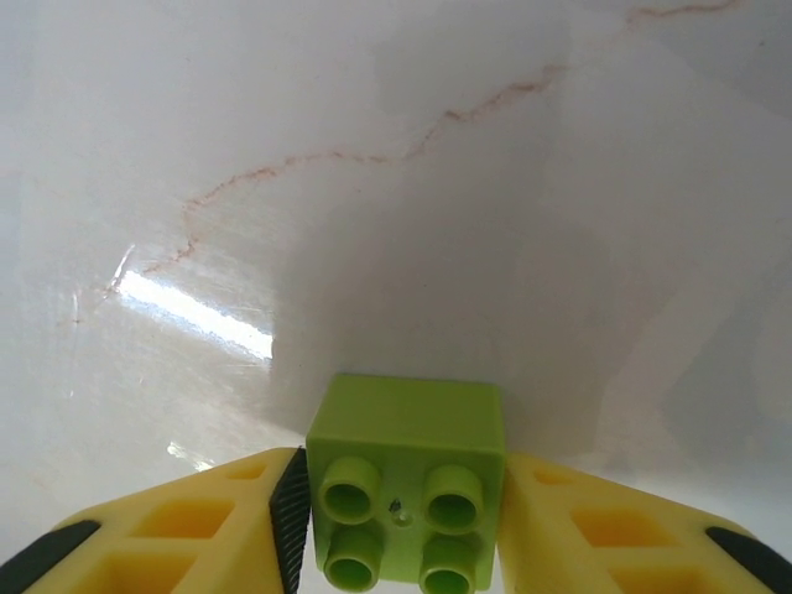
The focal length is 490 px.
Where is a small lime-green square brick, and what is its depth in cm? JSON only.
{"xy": [408, 452], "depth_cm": 7.9}
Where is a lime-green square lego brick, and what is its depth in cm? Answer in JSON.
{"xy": [411, 427], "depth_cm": 8.1}
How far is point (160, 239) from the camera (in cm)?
8.8
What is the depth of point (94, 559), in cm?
5.6
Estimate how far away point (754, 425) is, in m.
0.088
